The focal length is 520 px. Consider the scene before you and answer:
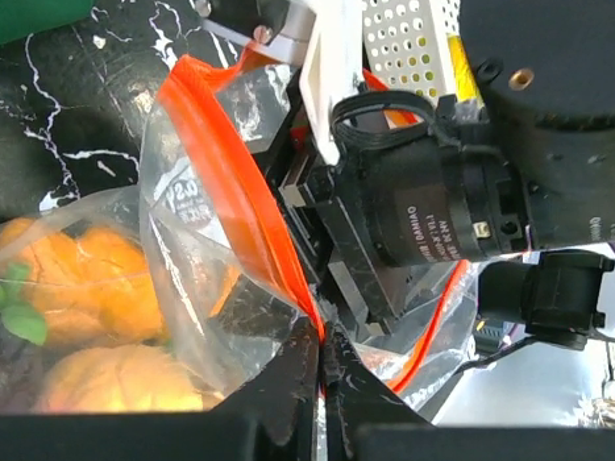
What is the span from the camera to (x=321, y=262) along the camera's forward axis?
19.3 centimetres

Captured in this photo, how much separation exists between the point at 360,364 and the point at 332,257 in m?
0.092

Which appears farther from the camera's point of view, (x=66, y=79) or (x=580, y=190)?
(x=66, y=79)

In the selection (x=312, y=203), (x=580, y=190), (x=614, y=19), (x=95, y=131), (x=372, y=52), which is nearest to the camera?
(x=614, y=19)

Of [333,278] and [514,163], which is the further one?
[333,278]

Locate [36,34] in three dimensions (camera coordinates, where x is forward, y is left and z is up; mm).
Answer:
(256, 129, 93)

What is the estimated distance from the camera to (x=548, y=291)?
451mm

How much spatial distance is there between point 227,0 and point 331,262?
95mm

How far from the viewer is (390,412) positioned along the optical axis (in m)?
0.081

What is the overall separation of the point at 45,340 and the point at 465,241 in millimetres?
195

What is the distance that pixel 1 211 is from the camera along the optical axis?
24.8cm

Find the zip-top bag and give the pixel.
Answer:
(206, 227)

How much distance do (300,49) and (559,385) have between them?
0.757m

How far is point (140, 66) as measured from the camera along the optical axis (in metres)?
0.291

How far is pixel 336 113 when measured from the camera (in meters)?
0.174

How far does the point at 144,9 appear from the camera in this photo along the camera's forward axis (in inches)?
11.48

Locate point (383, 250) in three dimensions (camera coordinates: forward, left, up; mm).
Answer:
(192, -29, -8)

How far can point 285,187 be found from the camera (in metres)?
0.176
